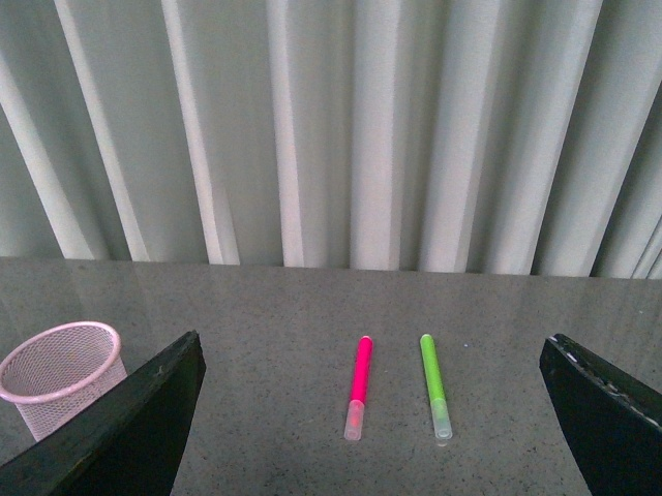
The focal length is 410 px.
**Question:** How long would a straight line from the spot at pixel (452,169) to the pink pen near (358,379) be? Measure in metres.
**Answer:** 0.313 m

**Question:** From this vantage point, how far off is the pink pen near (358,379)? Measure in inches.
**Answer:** 17.0 in

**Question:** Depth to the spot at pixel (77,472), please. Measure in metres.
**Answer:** 0.060 m

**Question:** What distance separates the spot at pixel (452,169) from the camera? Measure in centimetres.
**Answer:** 56.5 cm

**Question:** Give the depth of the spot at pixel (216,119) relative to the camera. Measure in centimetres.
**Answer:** 55.6 cm

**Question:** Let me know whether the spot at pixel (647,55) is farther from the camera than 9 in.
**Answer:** yes

